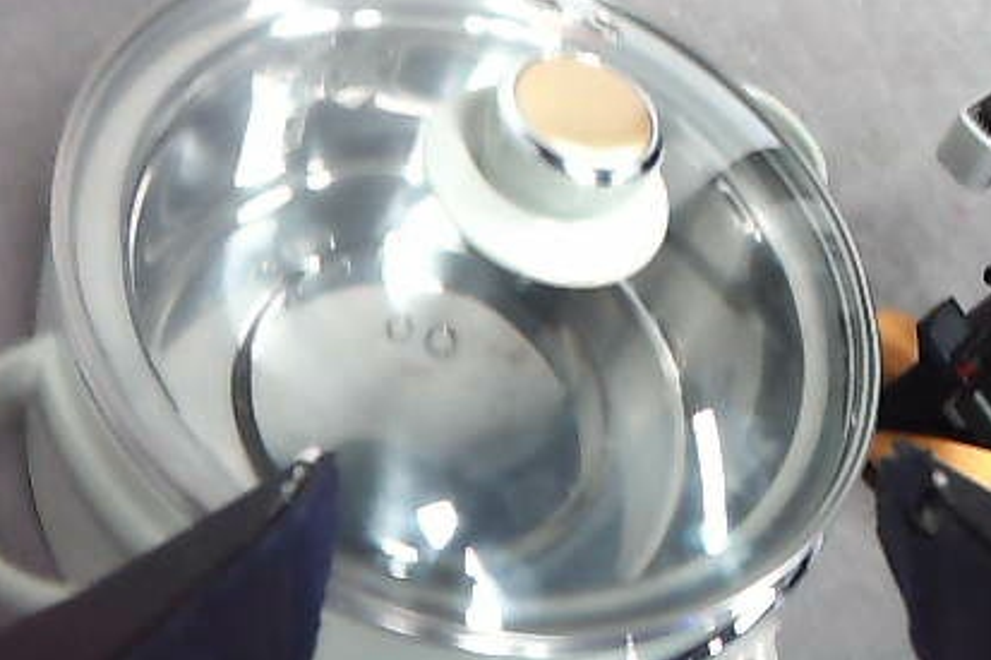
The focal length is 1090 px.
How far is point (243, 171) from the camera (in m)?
0.360
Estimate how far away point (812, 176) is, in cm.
39.5
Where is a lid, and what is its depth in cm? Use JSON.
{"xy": [404, 212], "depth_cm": 41.9}
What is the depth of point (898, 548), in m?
0.126
